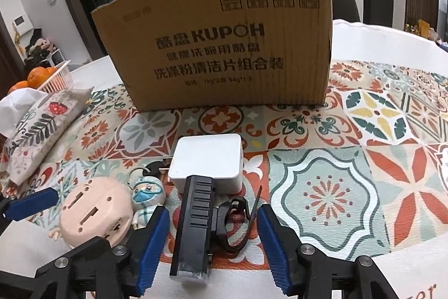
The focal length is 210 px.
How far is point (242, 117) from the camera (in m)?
0.211
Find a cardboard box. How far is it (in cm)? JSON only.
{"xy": [243, 31], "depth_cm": 15.2}
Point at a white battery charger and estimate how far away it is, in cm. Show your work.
Pixel: (215, 156)
Endpoints: (170, 164), (243, 164)
Span in pixels = 243 - 170 = 73 px
True span: about 5.5 cm
Depth = focal length * true span / span in pixels = 210 * 5.5 / 73 = 15.8 cm
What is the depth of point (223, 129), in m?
0.204
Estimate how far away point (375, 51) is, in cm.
27.2
